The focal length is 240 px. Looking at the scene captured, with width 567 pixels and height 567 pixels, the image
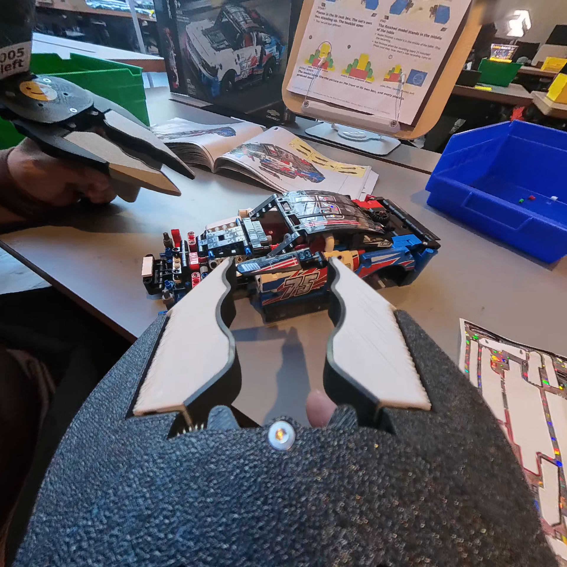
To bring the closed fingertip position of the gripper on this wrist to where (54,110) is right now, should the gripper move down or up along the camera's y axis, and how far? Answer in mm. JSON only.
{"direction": "up", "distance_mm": 145}

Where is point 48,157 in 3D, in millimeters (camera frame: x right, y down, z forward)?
(-236, -126, 239)

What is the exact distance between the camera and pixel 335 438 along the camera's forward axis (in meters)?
0.051

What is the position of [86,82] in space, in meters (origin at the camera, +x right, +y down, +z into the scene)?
(-0.339, -0.347, 0.411)

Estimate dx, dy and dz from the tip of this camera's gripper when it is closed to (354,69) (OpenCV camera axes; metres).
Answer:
(0.146, -0.425, 0.336)

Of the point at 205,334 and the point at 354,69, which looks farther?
the point at 354,69

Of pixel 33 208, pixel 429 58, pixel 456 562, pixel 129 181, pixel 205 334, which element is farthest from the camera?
pixel 429 58

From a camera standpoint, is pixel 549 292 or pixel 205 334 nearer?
pixel 205 334

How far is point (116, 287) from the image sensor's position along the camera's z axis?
231 mm

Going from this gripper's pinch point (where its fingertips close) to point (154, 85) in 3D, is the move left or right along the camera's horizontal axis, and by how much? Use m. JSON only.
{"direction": "left", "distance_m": 0.450}

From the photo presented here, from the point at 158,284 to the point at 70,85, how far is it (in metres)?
0.225

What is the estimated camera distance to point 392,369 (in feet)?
0.233

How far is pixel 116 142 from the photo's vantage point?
0.256 m

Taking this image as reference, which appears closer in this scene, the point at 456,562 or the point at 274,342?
the point at 456,562

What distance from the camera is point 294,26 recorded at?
522mm

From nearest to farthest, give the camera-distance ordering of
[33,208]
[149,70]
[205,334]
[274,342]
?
1. [205,334]
2. [274,342]
3. [33,208]
4. [149,70]

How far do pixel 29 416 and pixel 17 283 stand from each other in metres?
1.248

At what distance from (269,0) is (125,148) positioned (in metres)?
0.546

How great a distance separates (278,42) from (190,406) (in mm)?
765

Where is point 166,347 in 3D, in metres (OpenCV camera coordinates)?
(-0.038, 0.021, 0.077)

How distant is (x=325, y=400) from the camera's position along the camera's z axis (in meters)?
0.173

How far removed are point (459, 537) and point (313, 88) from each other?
669 mm

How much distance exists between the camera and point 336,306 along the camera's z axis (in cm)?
10.3

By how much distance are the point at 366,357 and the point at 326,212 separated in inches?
6.98

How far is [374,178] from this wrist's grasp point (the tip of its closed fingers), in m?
0.398

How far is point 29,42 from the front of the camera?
202mm

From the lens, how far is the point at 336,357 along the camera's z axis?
0.245 feet
